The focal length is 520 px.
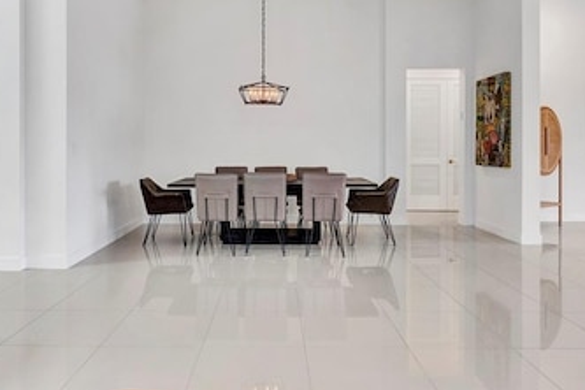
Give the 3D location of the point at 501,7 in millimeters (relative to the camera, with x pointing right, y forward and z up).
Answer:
(2672, 6635, 2412)

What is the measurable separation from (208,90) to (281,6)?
1696mm

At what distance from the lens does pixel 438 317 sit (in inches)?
143

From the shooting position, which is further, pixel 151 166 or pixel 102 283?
pixel 151 166

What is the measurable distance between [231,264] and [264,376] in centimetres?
255

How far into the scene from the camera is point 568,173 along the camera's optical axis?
26.9 feet

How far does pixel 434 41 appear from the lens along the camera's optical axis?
25.2 feet

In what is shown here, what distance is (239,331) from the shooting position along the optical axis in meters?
3.28

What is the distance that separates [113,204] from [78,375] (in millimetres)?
3971

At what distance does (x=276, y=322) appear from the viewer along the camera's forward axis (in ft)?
11.3

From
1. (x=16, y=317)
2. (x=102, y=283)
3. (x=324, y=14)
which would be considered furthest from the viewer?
(x=324, y=14)

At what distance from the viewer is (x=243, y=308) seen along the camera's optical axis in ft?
12.3

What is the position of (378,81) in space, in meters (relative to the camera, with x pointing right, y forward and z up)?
(1.29, 7.81, 1.72)

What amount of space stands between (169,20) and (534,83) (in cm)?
511

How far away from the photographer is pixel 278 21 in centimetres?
769

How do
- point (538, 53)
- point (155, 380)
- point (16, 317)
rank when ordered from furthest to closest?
1. point (538, 53)
2. point (16, 317)
3. point (155, 380)

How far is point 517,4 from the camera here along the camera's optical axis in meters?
6.14

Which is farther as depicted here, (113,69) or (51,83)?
(113,69)

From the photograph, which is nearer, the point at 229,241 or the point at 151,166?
the point at 229,241

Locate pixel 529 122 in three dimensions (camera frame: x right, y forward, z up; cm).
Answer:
(274, 615, 86)

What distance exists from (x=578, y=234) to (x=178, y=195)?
514cm

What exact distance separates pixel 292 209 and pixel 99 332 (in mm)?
4737

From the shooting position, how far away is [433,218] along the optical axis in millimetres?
8683
